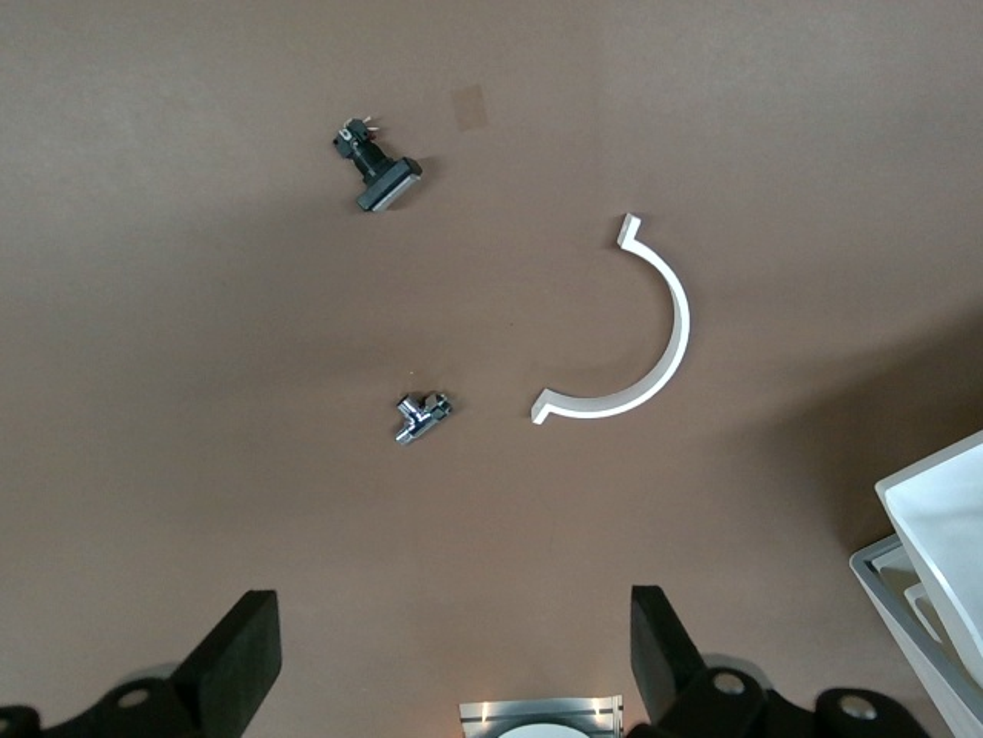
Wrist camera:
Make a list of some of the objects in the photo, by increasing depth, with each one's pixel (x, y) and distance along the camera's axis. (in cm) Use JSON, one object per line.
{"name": "white plastic tray", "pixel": [934, 505], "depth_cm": 41.5}
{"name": "white curved plastic part", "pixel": [549, 402], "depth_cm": 53.0}

